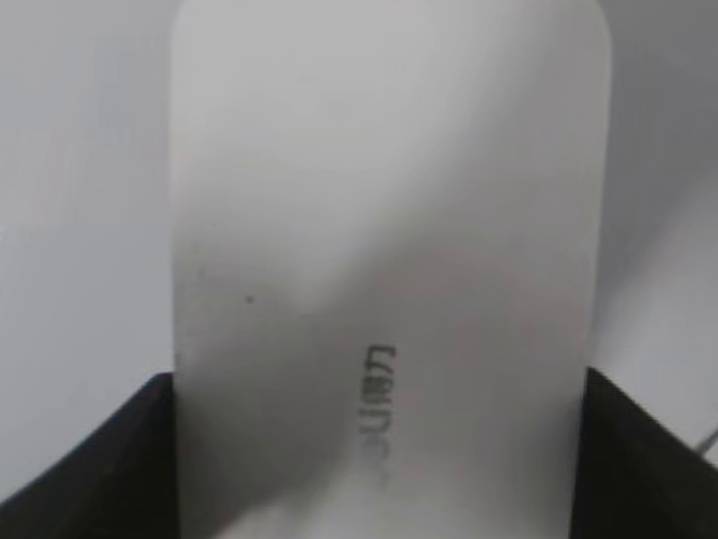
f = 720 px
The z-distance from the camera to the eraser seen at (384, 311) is 10 cm.
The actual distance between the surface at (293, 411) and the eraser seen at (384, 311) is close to 2 cm.
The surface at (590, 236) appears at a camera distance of 11 cm.
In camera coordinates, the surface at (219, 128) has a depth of 10 cm.
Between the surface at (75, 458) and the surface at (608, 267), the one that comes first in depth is the surface at (75, 458).
